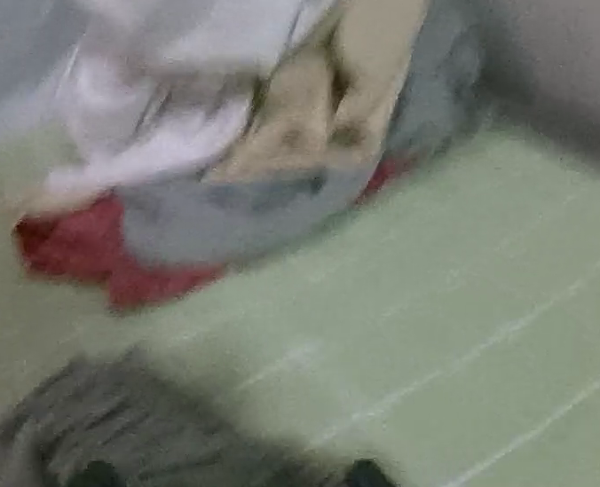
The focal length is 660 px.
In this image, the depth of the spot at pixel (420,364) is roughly 258 mm.
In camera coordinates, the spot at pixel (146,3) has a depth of 313 mm.
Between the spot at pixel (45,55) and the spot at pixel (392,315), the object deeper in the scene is the spot at pixel (45,55).
